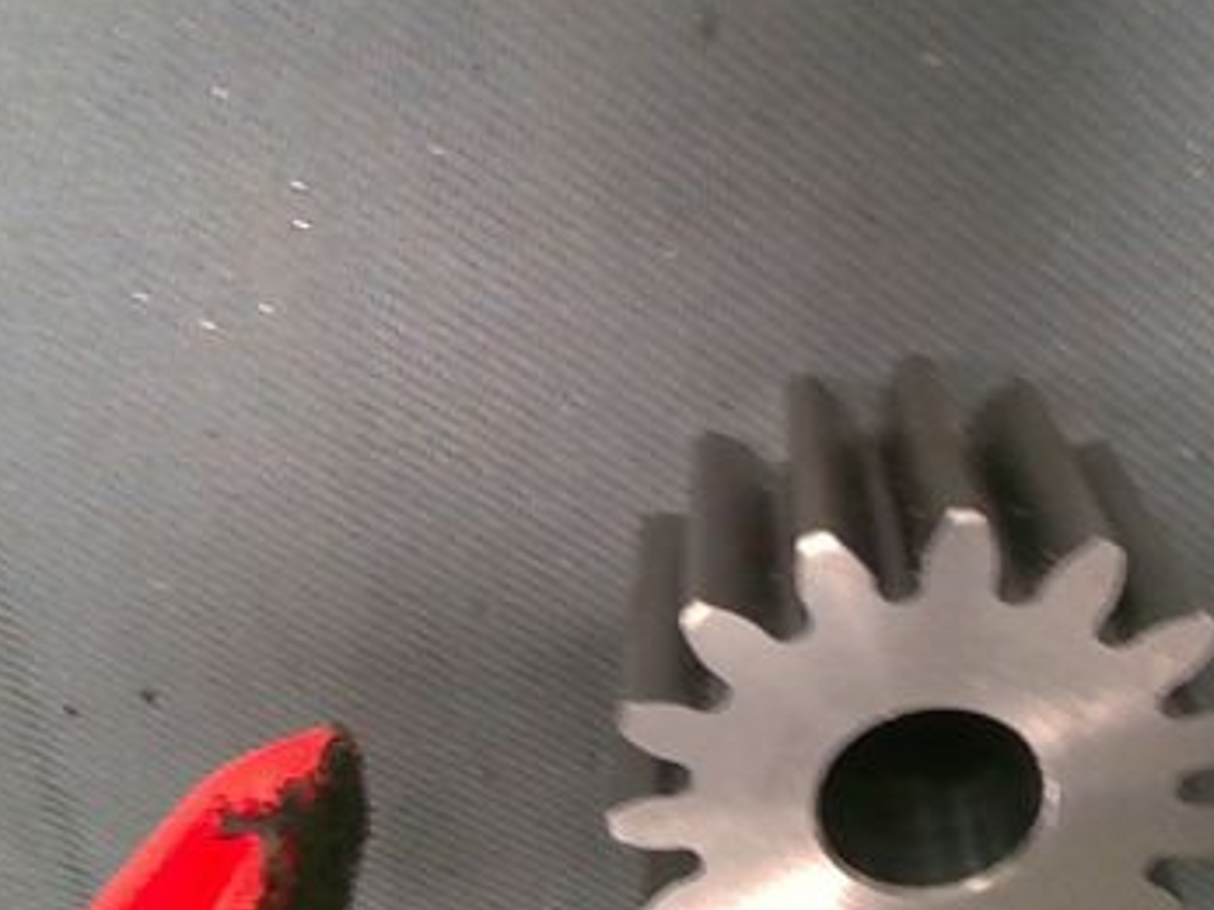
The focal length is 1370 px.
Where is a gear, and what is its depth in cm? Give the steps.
Location: (953, 768)
Endpoints: (665, 852), (1159, 553)
Size in pixels = sqrt((1159 - 665)^2 + (852 - 553)^2) = 577 px
Actual size: about 3.7 cm
Depth = focal length * actual size / size in pixels = 1370 * 3.7 / 577 = 8.8 cm
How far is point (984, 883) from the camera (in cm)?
8.9
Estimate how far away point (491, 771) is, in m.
0.116
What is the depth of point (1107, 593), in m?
0.079
